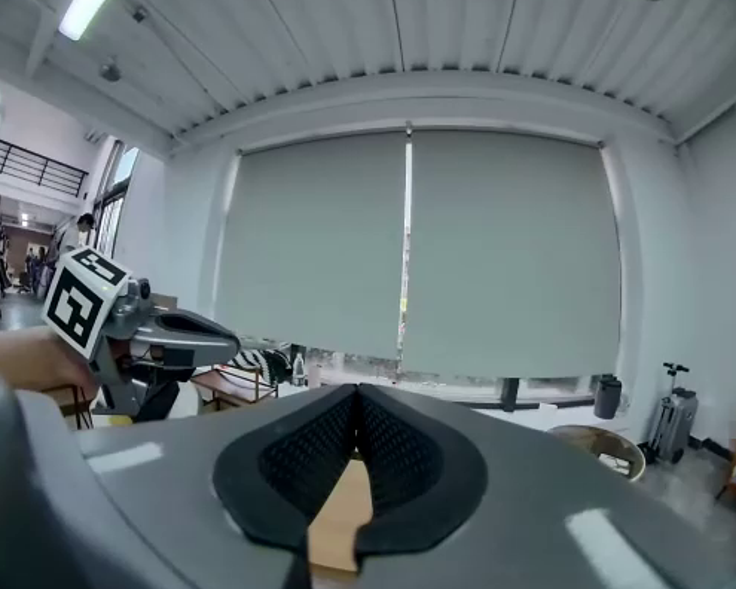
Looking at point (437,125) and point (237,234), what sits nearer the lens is point (437,125).
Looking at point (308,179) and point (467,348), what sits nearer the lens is point (467,348).
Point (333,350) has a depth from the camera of 5.5 feet.
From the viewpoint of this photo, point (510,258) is 4.7 feet away.
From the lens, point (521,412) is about 4.6 feet away.
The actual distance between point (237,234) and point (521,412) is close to 9.3 feet.
